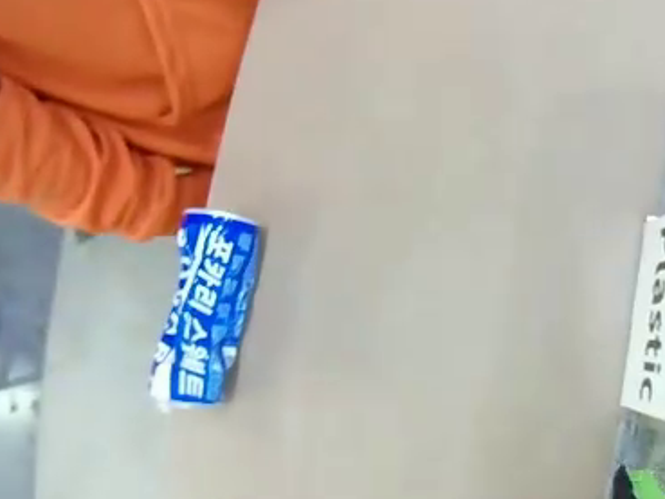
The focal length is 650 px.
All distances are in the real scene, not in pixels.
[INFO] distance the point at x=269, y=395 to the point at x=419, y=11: 0.284 metres
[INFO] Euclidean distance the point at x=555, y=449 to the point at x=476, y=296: 0.105 metres
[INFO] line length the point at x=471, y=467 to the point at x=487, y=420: 0.031 metres
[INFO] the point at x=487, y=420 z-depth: 0.375 metres
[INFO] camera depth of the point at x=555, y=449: 0.356 metres
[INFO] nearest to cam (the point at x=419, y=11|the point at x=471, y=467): The point at x=471, y=467
